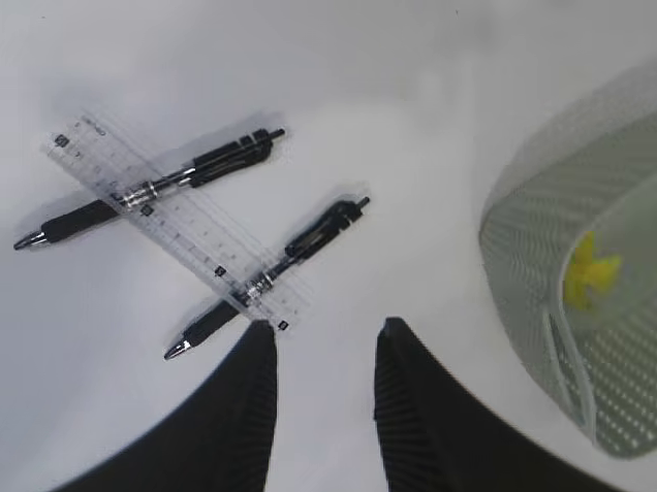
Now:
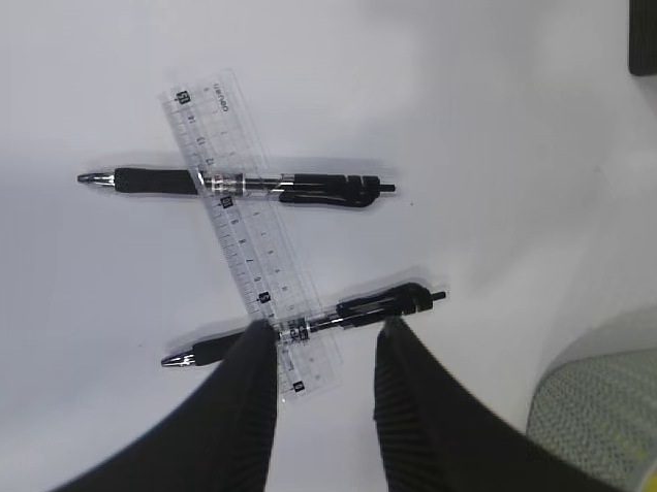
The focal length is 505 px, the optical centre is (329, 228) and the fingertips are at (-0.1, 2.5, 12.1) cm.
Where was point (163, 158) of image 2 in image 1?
[74, 198]
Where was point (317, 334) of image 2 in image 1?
[279, 279]
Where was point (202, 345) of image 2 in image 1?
[190, 330]
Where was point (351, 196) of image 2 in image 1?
[249, 156]
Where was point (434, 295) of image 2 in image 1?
[360, 204]
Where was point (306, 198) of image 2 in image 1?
[212, 175]
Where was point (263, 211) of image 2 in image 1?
[182, 204]
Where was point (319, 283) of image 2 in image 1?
[261, 236]
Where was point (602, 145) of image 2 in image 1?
out of view
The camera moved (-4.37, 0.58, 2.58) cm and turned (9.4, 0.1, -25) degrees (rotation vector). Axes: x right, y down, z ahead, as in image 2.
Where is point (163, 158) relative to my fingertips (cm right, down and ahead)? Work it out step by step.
Match in image 1: (74, 198)
Lens distortion: small
With the camera's turn undone = (74, 198) rotated by (-9.4, -0.1, 25) degrees = (95, 174)
Shift in x = 95 − 163 = -68 px
Pixels from centre = 95 − 329 = -234 px
Depth = (focal length × move right − pixels from centre × move ahead) / shift = (505 × (-4.37) − (-234) × 2.58) / (-68) = (-2206.85 − (-603.72)) / (-68) = -1603.13 / (-68) = 23.6 cm
Right of the camera = (x − centre x) × depth / focal length = (163 − 329) × 23.6 / 505 = -7.8 cm
Down from the camera = (y − centre y) × depth / focal length = (158 − 228) × 23.6 / 505 = -3.3 cm
Offset = (right, down, depth) − fingertips = (-7.8, -3.3, 23.6) − (-0.1, 2.5, 12.1) = (-7.7, -5.8, 11.5) cm
Between the fingers? no
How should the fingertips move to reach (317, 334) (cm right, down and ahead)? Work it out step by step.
Match in image 1: (279, 279)
Lens distortion: small
With the camera's turn undone = (279, 279) rotated by (-9.4, -0.1, 25) degrees = (241, 335)
Shift in x = 241 − 317 = -76 px
Pixels from centre = 241 − 329 = -88 px
Depth = (focal length × move right − pixels from centre × move ahead) / shift = (505 × (-4.37) − (-88) × 2.58) / (-76) = (-2206.85 − (-227.04)) / (-76) = -1979.81 / (-76) = 26.1 cm
Right of the camera = (x − centre x) × depth / focal length = (317 − 329) × 26.1 / 505 = -0.6 cm
Down from the camera = (y − centre y) × depth / focal length = (334 − 228) × 26.1 / 505 = 5.5 cm
Offset = (right, down, depth) − fingertips = (-0.6, 5.5, 26.1) − (-0.1, 2.5, 12.1) = (-0.5, 3.0, 14.0) cm
Between the fingers? no
